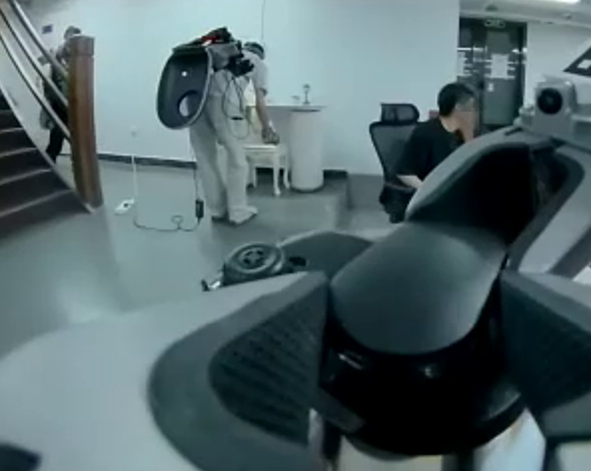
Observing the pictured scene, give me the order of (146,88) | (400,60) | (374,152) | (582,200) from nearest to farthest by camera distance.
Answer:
(582,200)
(400,60)
(374,152)
(146,88)

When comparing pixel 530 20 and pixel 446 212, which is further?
pixel 530 20

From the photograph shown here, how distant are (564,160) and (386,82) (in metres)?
2.755

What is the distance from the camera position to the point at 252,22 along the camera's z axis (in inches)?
101.34

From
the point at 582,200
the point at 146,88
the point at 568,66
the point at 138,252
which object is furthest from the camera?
the point at 146,88

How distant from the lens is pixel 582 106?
0.111 metres

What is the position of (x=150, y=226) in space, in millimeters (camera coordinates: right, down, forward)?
(-998, -22, 2202)

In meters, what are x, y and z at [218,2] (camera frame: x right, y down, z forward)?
(-0.973, -2.235, 2.593)

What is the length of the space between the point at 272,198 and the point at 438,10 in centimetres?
229.9

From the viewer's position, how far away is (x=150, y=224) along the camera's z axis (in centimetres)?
222.7

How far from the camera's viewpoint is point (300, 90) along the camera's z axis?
103.58 inches

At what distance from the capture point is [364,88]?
99.07 inches

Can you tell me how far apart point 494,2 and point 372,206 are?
334.5 centimetres

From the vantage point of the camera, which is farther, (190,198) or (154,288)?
(190,198)

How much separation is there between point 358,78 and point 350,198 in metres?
1.168

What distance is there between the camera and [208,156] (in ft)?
6.885

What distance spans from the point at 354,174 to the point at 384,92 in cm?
86.6

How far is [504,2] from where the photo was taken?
2.505m

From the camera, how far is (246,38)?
2661mm

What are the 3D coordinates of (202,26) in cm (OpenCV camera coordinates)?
(-112.3, -202.9, 275.3)

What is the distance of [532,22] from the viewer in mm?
2679

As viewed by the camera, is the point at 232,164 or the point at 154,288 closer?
the point at 154,288

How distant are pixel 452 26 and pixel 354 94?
1.166 metres
